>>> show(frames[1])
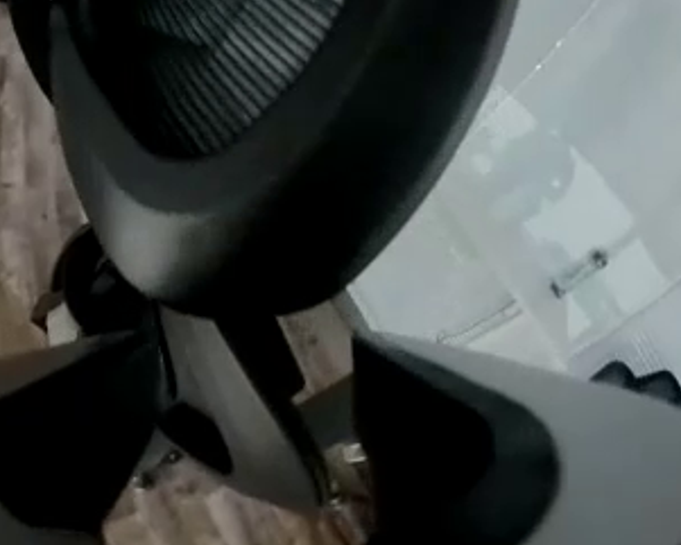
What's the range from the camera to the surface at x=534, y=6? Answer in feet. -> 3.9 feet
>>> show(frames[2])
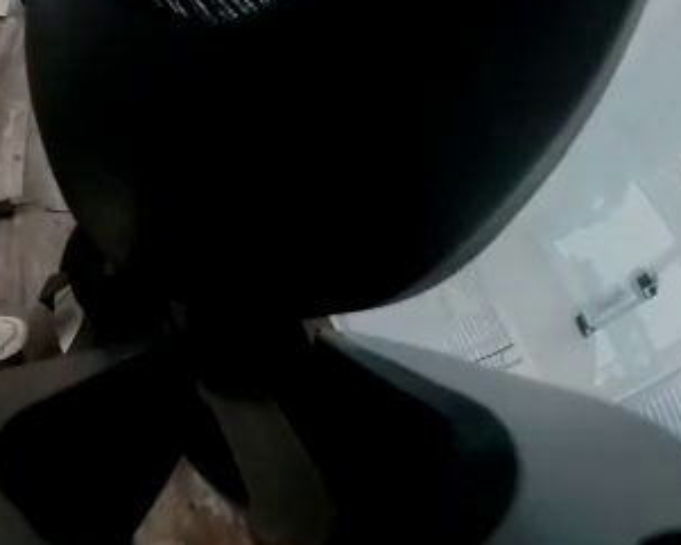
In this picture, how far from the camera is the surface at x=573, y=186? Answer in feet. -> 3.3 feet
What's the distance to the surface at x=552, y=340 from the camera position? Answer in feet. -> 3.5 feet
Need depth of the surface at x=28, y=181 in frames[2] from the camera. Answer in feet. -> 3.0 feet
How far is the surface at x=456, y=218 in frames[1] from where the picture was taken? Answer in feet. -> 5.5 feet
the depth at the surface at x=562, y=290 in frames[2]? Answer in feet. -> 3.6 feet
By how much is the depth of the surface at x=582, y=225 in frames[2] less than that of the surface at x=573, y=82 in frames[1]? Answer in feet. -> 0.7 feet
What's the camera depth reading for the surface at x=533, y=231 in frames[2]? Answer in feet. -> 3.7 feet
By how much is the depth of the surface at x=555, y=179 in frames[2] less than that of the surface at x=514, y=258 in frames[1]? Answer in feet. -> 1.8 feet
